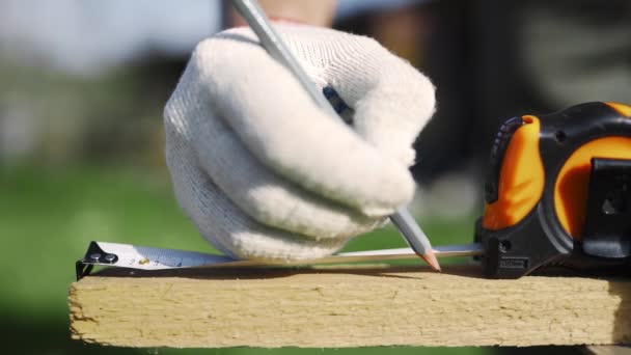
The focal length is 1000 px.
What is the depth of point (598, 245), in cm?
44.5
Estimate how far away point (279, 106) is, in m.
0.379
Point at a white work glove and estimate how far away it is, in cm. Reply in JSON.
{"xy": [293, 143], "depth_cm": 37.3}
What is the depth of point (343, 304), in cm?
42.5
